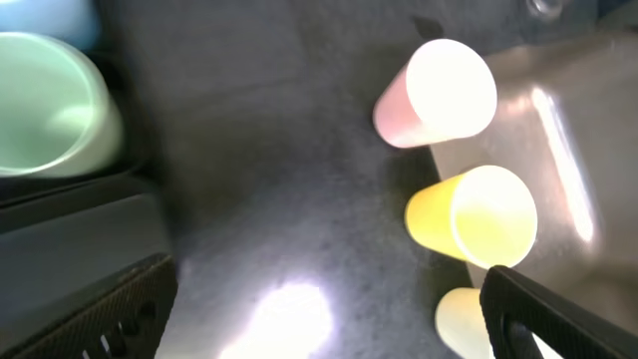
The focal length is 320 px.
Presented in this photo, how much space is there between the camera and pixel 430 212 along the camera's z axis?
0.273 metres

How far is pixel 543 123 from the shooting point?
0.412 metres

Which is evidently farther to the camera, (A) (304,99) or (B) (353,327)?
(A) (304,99)

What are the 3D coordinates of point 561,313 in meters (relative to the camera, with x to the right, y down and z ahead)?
(0.052, 0.028, 0.068)

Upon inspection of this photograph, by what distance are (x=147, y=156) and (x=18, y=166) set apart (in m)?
0.087

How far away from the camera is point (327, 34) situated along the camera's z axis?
335 mm

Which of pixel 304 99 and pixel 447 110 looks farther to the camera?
pixel 304 99

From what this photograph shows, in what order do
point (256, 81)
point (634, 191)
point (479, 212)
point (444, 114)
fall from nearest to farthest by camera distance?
point (444, 114), point (479, 212), point (256, 81), point (634, 191)

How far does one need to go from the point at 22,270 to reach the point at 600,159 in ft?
2.075

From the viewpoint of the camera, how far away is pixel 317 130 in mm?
312

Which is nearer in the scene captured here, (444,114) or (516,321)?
(516,321)

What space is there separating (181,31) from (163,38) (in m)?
0.017

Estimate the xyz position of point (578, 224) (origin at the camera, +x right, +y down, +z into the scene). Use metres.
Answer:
(0.327, 0.055, 0.394)

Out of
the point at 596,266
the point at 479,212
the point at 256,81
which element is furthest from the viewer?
the point at 596,266

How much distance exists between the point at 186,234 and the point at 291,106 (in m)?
0.149

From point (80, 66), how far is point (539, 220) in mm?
458

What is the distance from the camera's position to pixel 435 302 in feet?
1.042

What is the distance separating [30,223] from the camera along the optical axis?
0.228 meters

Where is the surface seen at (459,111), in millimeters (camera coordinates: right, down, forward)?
(117, -55, 258)

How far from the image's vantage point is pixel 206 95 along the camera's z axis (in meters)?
0.285

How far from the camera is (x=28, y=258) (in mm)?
225

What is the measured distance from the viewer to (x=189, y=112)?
0.277 metres

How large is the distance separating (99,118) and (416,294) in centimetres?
29.6
